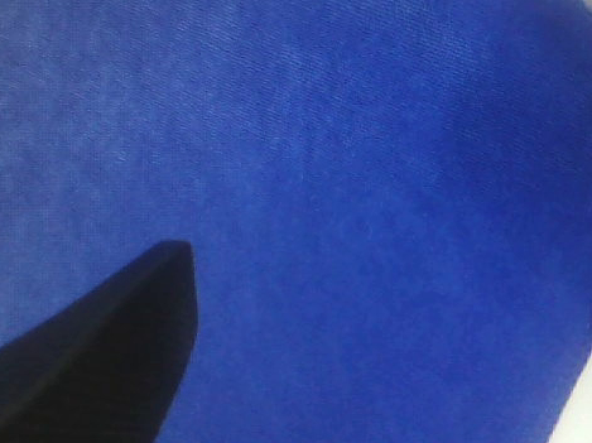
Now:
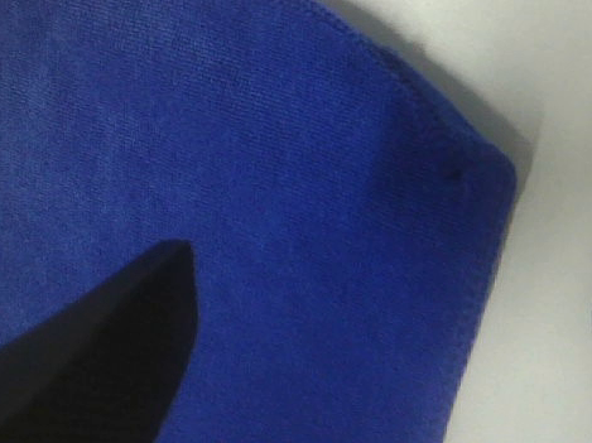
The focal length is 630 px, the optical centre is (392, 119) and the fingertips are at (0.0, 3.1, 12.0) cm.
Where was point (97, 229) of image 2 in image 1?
[266, 156]
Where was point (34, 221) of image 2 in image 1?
[198, 145]
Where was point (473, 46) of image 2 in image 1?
out of view
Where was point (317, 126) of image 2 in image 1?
[505, 76]
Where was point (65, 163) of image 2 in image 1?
[240, 94]
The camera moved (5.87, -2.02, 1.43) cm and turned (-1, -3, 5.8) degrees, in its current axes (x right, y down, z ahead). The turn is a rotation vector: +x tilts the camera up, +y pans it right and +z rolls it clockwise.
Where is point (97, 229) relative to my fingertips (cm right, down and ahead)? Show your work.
Same point in image 1: (266, 156)
Lens distortion: small
Corrected for the turn = (266, 156) rotated by (1, 3, -5.8) degrees = (304, 155)
Disparity in x = 304 - 97 = 207 px
Pixels from centre = 304 - 392 = -88 px
Depth = (focal length * move right - pixels from centre * move ahead) / disparity = (630 * 5.87 - (-88) * 1.43) / 207 = (3698.1 - (-125.84)) / 207 = 3823.94 / 207 = 18.5 cm
Right of the camera = (x - centre x) * depth / focal length = (97 - 392) * 18.5 / 630 = -8.7 cm
Down from the camera = (y - centre y) * depth / focal length = (229 - 119) * 18.5 / 630 = 3.2 cm
Offset = (right, down, depth) - fingertips = (-8.7, 3.2, 18.5) - (0.0, 3.1, 12.0) = (-8.7, 0.1, 6.5) cm
Would closing now pinch that exact spot? no
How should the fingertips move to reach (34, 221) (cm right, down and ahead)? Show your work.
Same point in image 1: (198, 145)
Lens distortion: small
Corrected for the turn = (198, 145) rotated by (1, 3, -5.8) degrees = (237, 151)
Disparity in x = 237 - 34 = 203 px
Pixels from centre = 237 - 392 = -155 px
Depth = (focal length * move right - pixels from centre * move ahead) / disparity = (630 * 5.87 - (-155) * 1.43) / 203 = (3698.1 - (-221.65)) / 203 = 3919.75 / 203 = 19.3 cm
Right of the camera ≈ -10.8 cm
Down from the camera ≈ 3.1 cm
Offset = (right, down, depth) - fingertips = (-10.8, 3.1, 19.3) - (0.0, 3.1, 12.0) = (-10.8, 0.0, 7.3) cm
Would closing now pinch that exact spot? no
